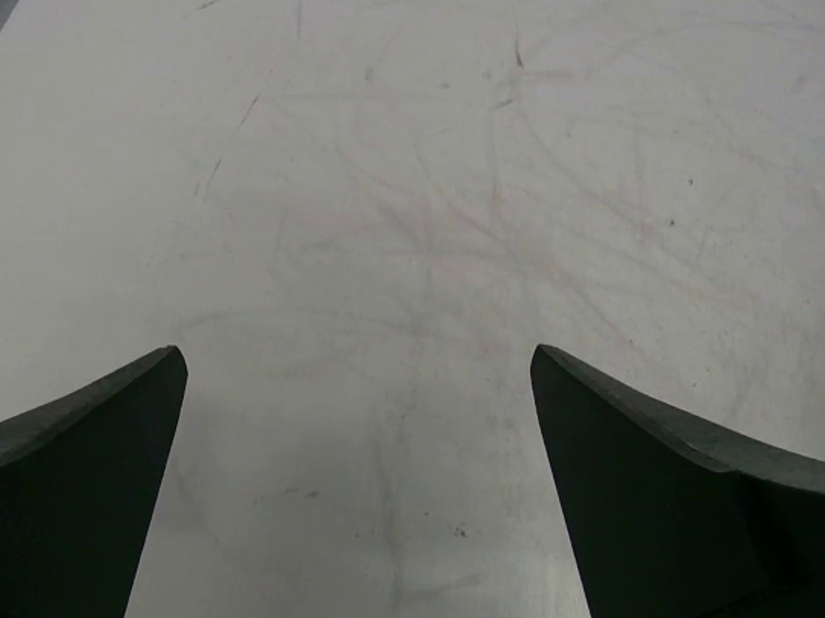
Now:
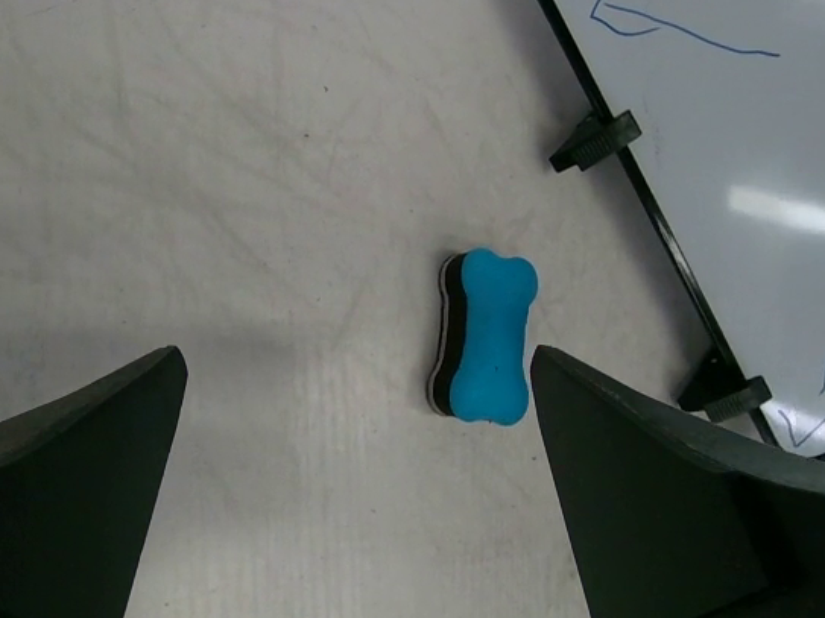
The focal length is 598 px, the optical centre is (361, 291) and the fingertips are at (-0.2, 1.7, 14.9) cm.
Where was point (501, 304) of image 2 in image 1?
out of view
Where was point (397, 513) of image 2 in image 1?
out of view
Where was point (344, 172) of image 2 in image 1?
[716, 258]
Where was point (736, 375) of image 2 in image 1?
out of view
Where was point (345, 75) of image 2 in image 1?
[712, 169]
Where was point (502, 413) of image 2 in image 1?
out of view
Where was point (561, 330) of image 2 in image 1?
out of view
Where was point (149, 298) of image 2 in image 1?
[512, 360]
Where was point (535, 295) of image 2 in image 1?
out of view
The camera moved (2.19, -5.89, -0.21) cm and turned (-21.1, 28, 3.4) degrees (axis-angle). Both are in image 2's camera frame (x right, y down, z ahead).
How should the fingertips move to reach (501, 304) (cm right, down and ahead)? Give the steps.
In image 1: out of view, so can't triangulate
Depth ≈ 24.8 cm
Right of the camera = (x - centre x) × depth / focal length = (501 - 361) × 24.8 / 598 = 5.8 cm
Down from the camera = (y - centre y) × depth / focal length = (304 - 291) × 24.8 / 598 = 0.5 cm
Offset = (right, down, depth) - fingertips = (5.8, 0.5, 24.8) - (-0.2, 1.7, 14.9) = (6.0, -1.2, 9.9) cm
Is that point where the fingertips would close? no
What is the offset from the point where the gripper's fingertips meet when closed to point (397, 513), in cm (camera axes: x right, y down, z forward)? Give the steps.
In image 1: out of view, so can't triangulate
Depth ≈ 24.5 cm
Right of the camera = (x - centre x) × depth / focal length = (397 - 361) × 24.5 / 598 = 1.5 cm
Down from the camera = (y - centre y) × depth / focal length = (513 - 291) × 24.5 / 598 = 9.1 cm
Offset = (right, down, depth) - fingertips = (1.5, 9.1, 24.5) - (-0.2, 1.7, 14.9) = (1.7, 7.4, 9.6) cm
Is that point where the fingertips would close? no
